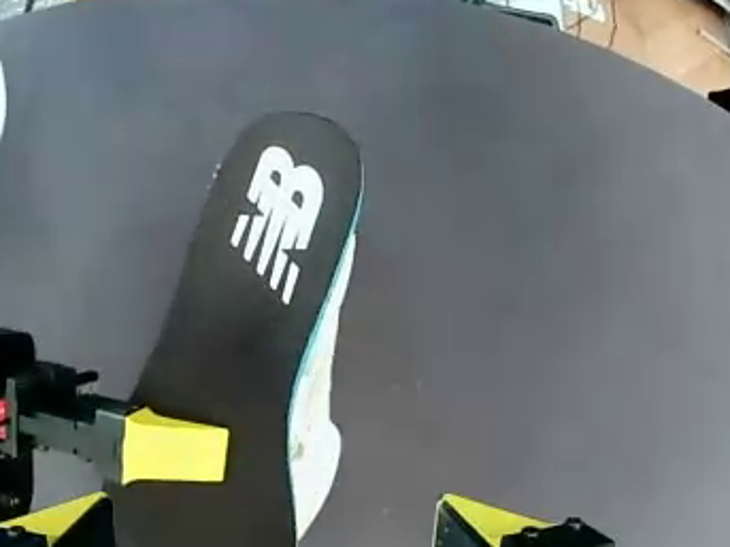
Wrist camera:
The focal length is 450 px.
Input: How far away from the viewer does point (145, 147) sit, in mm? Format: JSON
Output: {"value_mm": 397}
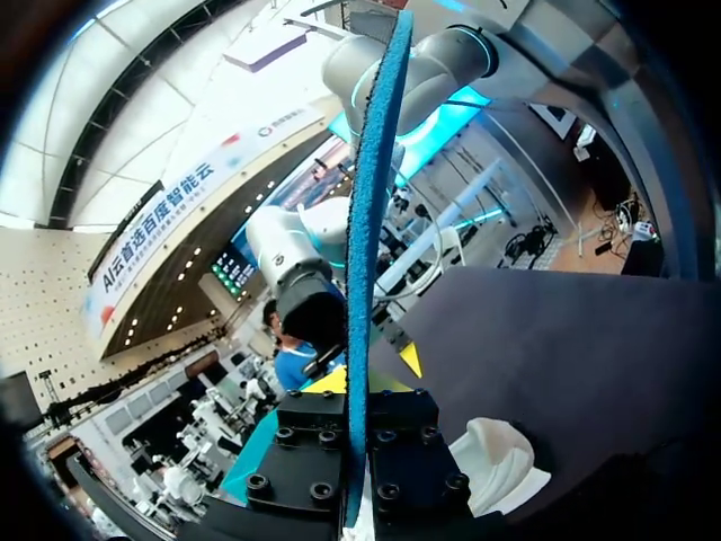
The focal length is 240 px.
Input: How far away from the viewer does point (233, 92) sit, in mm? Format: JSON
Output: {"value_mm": 4264}
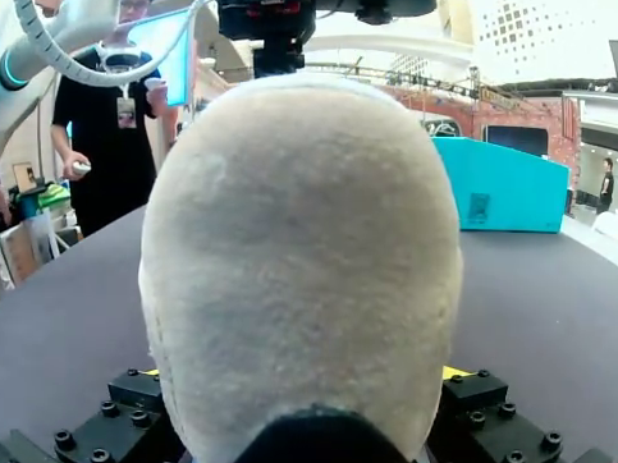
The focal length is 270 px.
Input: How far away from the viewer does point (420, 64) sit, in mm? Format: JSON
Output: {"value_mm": 4057}
